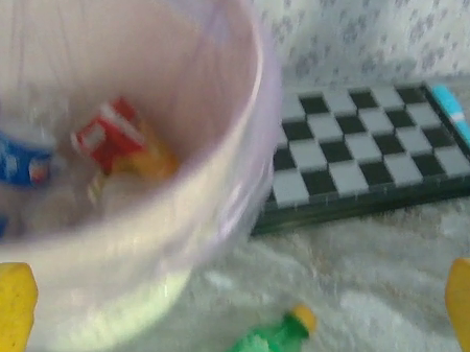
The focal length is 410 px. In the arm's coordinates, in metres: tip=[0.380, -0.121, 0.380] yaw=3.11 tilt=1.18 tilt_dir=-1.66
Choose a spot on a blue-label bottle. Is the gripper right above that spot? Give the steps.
Blue-label bottle: at (18, 155)
Going straight down, the gripper lands: below the image
Error right in the image ≈ -0.168 m
Error up in the image ≈ 0.190 m
Image right, in the arm's axes = (cos(yaw), sin(yaw)) = (cos(3.11), sin(3.11)) = (-1.000, 0.032)
Image up, in the arm's axes = (-sin(yaw), cos(yaw)) = (-0.032, -1.000)
Move = error right · image right + error up · image up = -0.168 · (-1.000, 0.032) + 0.190 · (-0.032, -1.000) = (0.162, -0.195) m
Goal = tip + move = (0.380, -0.121) + (0.162, -0.195) = (0.542, -0.316) m
Length of the move = √(0.162² + (-0.195)²) = 0.254 m
Lined up (within 0.02 m)? 0.254 ≥ 0.02, so no
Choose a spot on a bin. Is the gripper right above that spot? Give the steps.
Bin: at (250, 57)
Going straight down, the gripper lands: below the image
Error right in the image ≈ 0.015 m
Error up in the image ≈ 0.152 m
Image right, in the arm's axes = (cos(yaw), sin(yaw)) = (cos(3.11), sin(3.11)) = (-1.000, 0.032)
Image up, in the arm's axes = (-sin(yaw), cos(yaw)) = (-0.032, -1.000)
Move = error right · image right + error up · image up = 0.015 · (-1.000, 0.032) + 0.152 · (-0.032, -1.000) = (-0.020, -0.152) m
Goal = tip + move = (0.380, -0.121) + (-0.020, -0.152) = (0.360, -0.273) m
Length of the move = √((-0.020)² + (-0.152)²) = 0.153 m
Lined up (within 0.02 m)? 0.153 ≥ 0.02, so no
